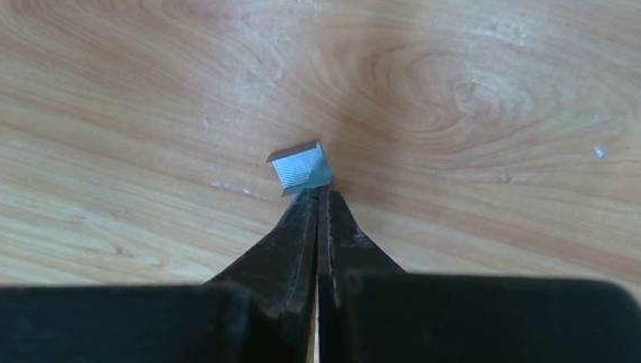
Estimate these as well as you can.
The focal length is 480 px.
**Question:** Measured from the camera, is the point at (597, 50) farther than the point at (25, 129)? Answer yes or no.
**Answer:** No

**Question:** Checking: how far is the point at (23, 6) from my camera right now? Give it in centimeters.
**Answer:** 13.6

**Question:** Say whether the point at (307, 22) is located less than 6 cm from the camera that shot this. Answer yes or no.
**Answer:** No

**Question:** Camera-to-point at (147, 120) range? Give it in centimeters.
**Answer:** 14.8

**Question:** What distance separates the point at (307, 22) from the point at (147, 120)? Give it in centimeters.
**Answer:** 6.0

**Question:** The point at (23, 6) and the point at (457, 199): distance? Give it in centimeters.
**Answer:** 14.3

